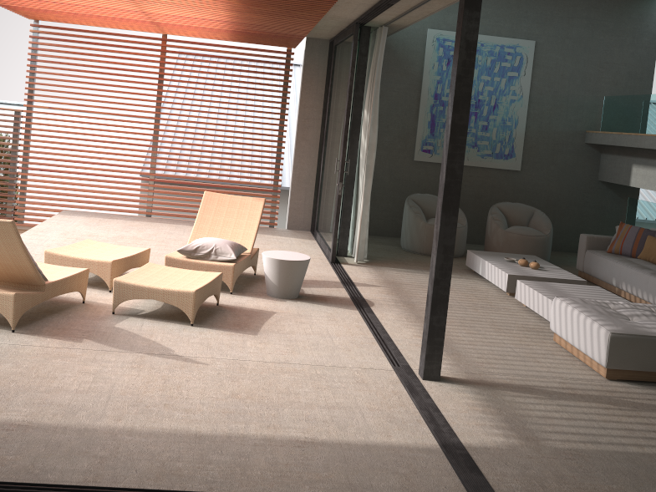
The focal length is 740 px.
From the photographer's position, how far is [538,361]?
19.7 ft

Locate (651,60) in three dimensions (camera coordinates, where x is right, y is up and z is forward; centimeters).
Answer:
(516, 296, 1167)

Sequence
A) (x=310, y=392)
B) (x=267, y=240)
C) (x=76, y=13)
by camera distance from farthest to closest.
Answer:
(x=267, y=240), (x=76, y=13), (x=310, y=392)

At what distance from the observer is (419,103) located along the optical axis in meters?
11.3

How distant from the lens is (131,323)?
230 inches

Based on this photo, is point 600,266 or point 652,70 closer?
point 600,266

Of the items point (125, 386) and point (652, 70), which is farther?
point (652, 70)

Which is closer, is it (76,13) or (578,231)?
(76,13)

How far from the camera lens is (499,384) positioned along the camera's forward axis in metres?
5.36

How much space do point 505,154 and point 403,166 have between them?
1633 mm

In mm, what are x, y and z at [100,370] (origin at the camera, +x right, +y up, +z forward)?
(-1455, -790, 4813)

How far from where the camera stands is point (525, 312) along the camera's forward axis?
7592 millimetres

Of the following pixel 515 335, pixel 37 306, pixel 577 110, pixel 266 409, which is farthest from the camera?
pixel 577 110

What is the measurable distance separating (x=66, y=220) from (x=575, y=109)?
25.9ft

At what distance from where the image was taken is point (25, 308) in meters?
5.41

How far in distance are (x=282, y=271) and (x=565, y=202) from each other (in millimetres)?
6518

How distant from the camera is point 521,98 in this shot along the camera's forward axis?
37.7ft

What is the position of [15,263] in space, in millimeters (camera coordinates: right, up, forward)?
(-2294, -128, 5407)

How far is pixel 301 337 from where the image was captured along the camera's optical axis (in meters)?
5.98

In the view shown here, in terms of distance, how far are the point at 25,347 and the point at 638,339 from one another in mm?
4374

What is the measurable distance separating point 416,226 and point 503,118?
2607 mm

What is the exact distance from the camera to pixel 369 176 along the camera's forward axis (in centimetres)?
911

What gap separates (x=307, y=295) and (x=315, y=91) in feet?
15.4
